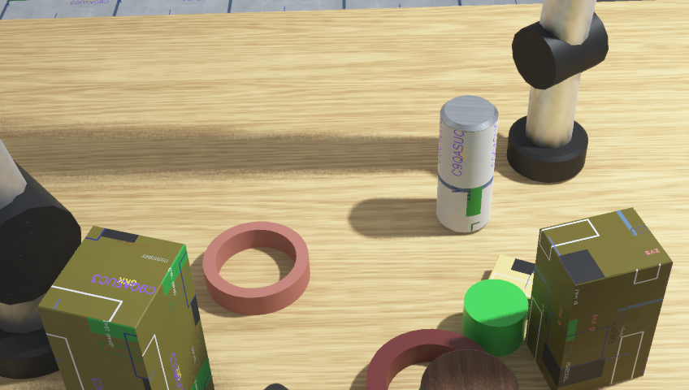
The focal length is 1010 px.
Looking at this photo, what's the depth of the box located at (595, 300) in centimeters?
76.7
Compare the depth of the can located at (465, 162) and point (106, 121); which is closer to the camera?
can located at (465, 162)
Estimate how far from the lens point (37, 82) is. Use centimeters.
120.6
